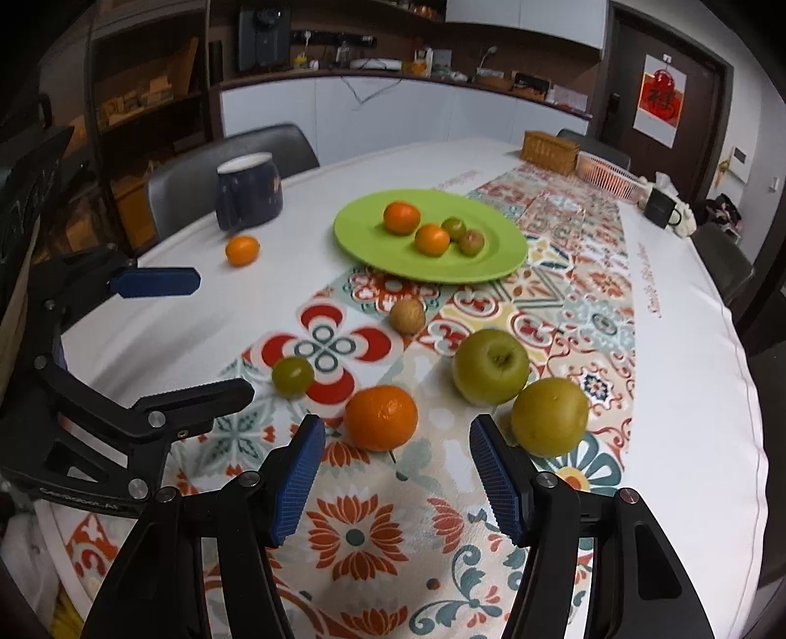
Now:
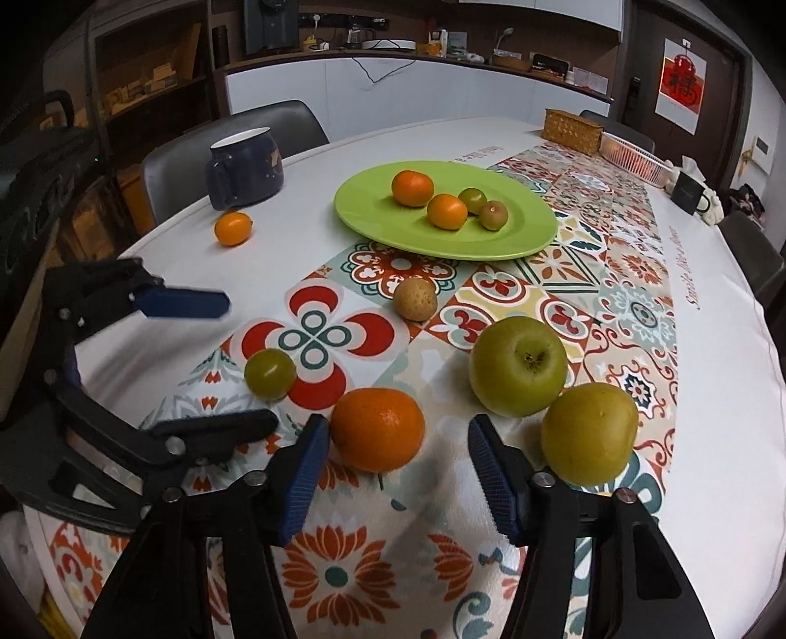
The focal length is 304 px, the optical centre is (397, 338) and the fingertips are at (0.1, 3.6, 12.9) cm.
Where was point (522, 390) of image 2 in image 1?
[492, 383]
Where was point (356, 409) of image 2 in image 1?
[363, 403]
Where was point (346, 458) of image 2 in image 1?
[357, 442]
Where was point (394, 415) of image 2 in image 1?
[394, 406]
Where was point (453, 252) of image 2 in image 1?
[437, 275]
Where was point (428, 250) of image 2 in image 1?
[416, 274]
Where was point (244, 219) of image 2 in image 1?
[253, 242]
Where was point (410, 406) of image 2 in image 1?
[406, 399]
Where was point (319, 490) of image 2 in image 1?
[338, 467]
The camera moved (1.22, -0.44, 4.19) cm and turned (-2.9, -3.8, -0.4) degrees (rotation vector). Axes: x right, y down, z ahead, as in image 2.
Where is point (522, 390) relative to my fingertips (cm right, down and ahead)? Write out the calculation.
In image 1: (492, 383)
Lens distortion: small
Corrected for the turn = (492, 383) rotated by (2.9, 3.8, 0.4) degrees = (514, 369)
Shift in y = 369 - 390 = -21 px
Pixels from centre = 369 - 338 = 31 px
Depth = (focal length × move down - pixels from centre × move ahead) / shift = (304 × (-0.44) - 31 × 4.19) / (-21) = (-133.76 - 129.89) / (-21) = -263.65 / (-21) = 12.6 cm
Right of the camera ≈ 5.6 cm
Down from the camera ≈ 2.3 cm
From the fingertips = (right, down, depth) - fingertips = (5.6, 2.3, 12.6) - (0.1, 3.6, 12.9) = (5.5, -1.3, -0.3) cm
Between the fingers? no
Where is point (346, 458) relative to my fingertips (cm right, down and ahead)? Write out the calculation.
In image 1: (357, 442)
Lens distortion: too large to triangulate
Depth by eye ≈ 11.7 cm
Right of the camera ≈ -2.1 cm
Down from the camera ≈ 5.0 cm
From the fingertips = (right, down, depth) - fingertips = (-2.1, 5.0, 11.7) - (0.1, 3.6, 12.9) = (-2.2, 1.4, -1.2) cm
Between the fingers? maybe
